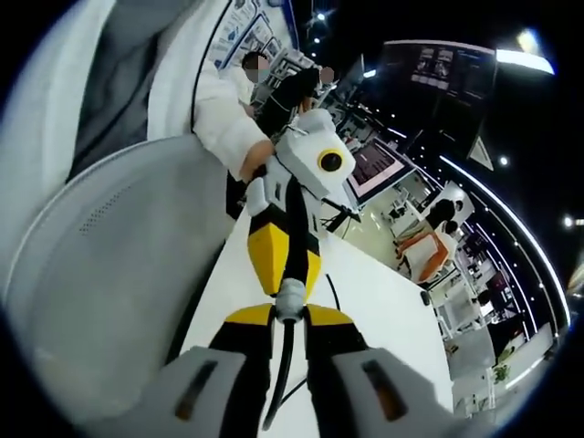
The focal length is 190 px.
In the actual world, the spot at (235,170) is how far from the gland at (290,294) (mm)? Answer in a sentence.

A string stretched from the spot at (235,170) to the gland at (290,294) would measure 183 millimetres.

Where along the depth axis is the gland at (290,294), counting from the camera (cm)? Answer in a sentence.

The distance from the camera to the gland at (290,294) is 12 centimetres.

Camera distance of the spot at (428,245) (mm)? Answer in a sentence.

The spot at (428,245) sits 2104 millimetres from the camera.

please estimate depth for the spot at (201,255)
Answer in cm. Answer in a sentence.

The depth of the spot at (201,255) is 34 centimetres.

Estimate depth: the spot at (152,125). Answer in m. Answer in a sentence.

The spot at (152,125) lies at roughly 0.16 metres from the camera.

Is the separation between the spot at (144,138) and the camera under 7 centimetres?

nope

